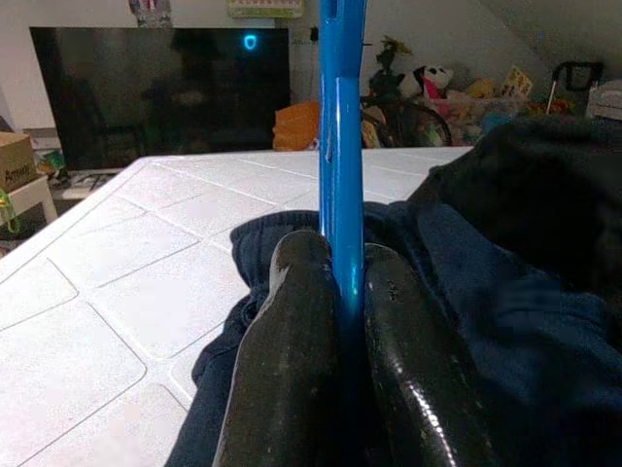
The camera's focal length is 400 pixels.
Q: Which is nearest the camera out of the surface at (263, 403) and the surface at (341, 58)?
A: the surface at (263, 403)
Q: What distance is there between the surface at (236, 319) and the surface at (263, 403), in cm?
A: ~16.4 cm
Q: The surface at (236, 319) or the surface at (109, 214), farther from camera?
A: the surface at (109, 214)
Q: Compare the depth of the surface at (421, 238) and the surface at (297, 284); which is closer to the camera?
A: the surface at (297, 284)
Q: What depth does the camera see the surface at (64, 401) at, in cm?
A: ~21.8 cm
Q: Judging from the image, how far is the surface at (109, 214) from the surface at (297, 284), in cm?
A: ~48.9 cm
